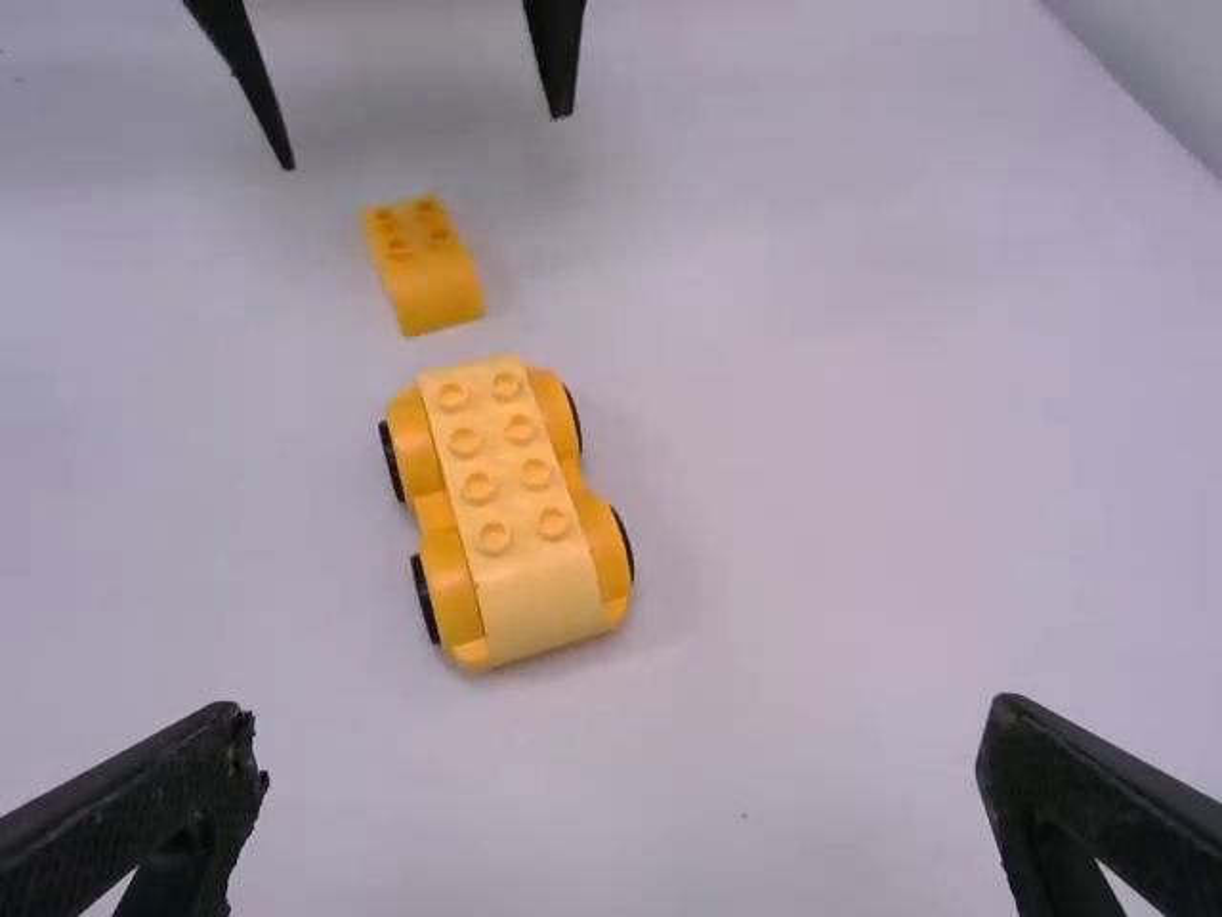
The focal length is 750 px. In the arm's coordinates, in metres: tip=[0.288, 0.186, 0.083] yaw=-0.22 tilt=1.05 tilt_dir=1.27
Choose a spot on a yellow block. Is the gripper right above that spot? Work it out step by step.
Yellow block: pixel (426, 268)
Going straight down, the gripper lands at: (561, 856)
Error right in the image ≈ -0.056 m
Error up in the image ≈ 0.186 m
Image right, in the arm's axes = (cos(yaw), sin(yaw)) = (cos(-0.22), sin(-0.22)) = (0.976, -0.218)
Image up, in the arm's axes = (-sin(yaw), cos(yaw)) = (0.218, 0.976)
Move = error right × image right + error up × image up = -0.056 × (0.976, -0.218) + 0.186 × (0.218, 0.976) = (-0.014, 0.194) m
New position = tip + move = (0.288, 0.186) + (-0.014, 0.194) = (0.274, 0.380) m
Length of the move = √((-0.014)² + 0.194²) = 0.195 m
Lined up (within 0.02 m)? 0.195 ≥ 0.02, so no
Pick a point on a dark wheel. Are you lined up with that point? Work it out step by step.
Dark wheel: pixel (384, 428)
Going straight down, the gripper lands at: (561, 856)
Error right in the image ≈ -0.059 m
Error up in the image ≈ 0.112 m
Image right, in the arm's axes = (cos(yaw), sin(yaw)) = (cos(-0.22), sin(-0.22)) = (0.976, -0.218)
Image up, in the arm's axes = (-sin(yaw), cos(yaw)) = (0.218, 0.976)
Move = error right × image right + error up × image up = -0.059 × (0.976, -0.218) + 0.112 × (0.218, 0.976) = (-0.033, 0.122) m
New position = tip + move = (0.288, 0.186) + (-0.033, 0.122) = (0.255, 0.308) m
Length of the move = √((-0.033)² + 0.122²) = 0.126 m
Lined up (within 0.02 m)? 0.126 ≥ 0.02, so no
